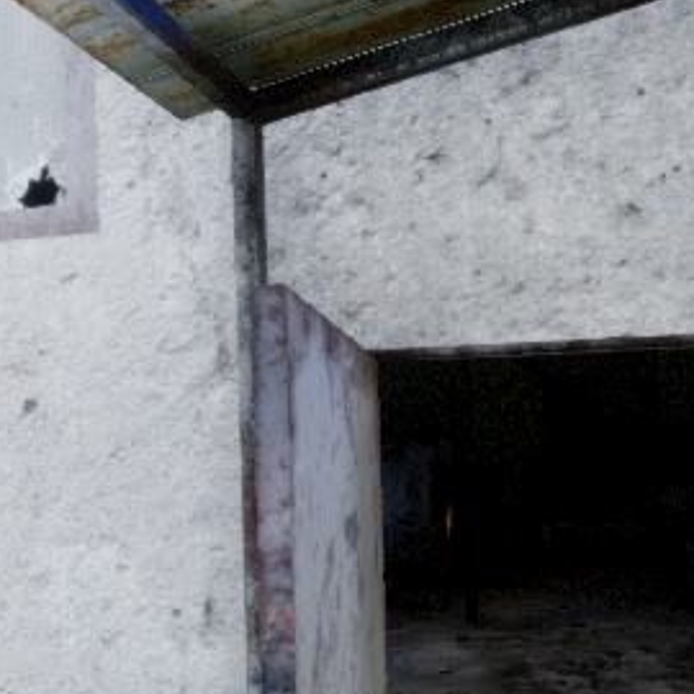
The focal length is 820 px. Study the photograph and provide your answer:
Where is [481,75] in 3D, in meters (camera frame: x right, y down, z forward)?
(0.38, -0.73, 2.34)

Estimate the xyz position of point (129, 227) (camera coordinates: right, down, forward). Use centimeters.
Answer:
(-64, -34, 264)

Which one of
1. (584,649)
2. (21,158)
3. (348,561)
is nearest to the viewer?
(348,561)

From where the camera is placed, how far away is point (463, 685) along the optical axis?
6.12 meters

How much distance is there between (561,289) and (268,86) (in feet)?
3.20

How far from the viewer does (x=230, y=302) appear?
8.24 ft

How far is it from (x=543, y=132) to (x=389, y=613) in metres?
7.56

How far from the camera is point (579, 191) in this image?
2215 millimetres

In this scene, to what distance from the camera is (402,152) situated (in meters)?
2.39

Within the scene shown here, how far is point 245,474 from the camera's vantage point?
230 cm

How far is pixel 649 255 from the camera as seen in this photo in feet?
7.01

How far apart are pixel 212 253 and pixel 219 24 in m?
0.66

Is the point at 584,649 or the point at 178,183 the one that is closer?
the point at 178,183

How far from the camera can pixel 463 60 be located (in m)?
2.28

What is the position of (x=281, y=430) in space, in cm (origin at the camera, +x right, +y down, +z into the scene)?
(-9, 12, 118)

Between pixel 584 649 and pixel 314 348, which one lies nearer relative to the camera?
pixel 314 348

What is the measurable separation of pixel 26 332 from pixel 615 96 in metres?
1.89

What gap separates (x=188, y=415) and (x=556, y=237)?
46.7 inches

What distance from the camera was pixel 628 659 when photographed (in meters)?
6.56

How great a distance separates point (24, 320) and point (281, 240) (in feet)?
2.90

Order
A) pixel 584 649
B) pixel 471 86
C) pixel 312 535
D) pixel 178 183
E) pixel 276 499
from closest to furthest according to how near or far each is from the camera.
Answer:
1. pixel 276 499
2. pixel 312 535
3. pixel 471 86
4. pixel 178 183
5. pixel 584 649

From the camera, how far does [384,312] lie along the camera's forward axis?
2357 millimetres

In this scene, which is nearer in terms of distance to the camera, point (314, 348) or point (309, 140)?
point (314, 348)
